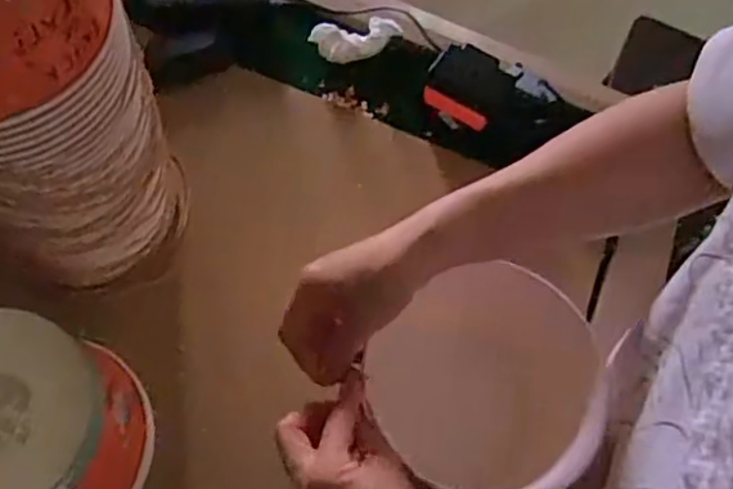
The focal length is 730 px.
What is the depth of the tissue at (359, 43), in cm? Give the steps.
Opposite edges: (309, 42), (403, 32)
True size ≈ 9.8 cm
Size in the image = √((403 - 309)² + (42 - 32)²) = 95 px
Distance from the camera = focal length · true size / size in the image = 730 · 9.8 / 95 = 75.3 cm
